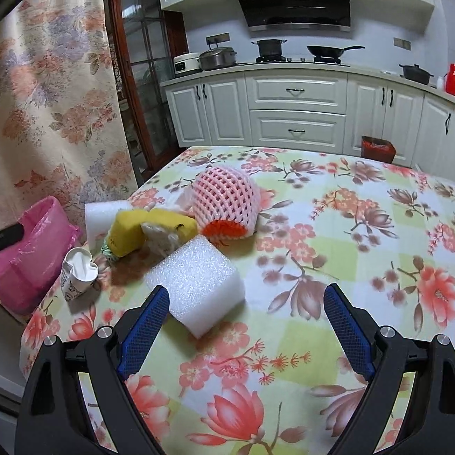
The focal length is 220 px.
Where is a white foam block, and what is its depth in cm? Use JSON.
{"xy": [203, 285], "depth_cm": 16.6}
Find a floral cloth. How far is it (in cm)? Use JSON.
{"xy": [417, 248], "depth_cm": 21.7}
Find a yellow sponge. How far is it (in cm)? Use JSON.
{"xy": [126, 237], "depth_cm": 21.4}
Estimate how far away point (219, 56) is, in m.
1.332
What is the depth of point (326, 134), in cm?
142.4
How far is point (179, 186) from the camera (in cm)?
38.6
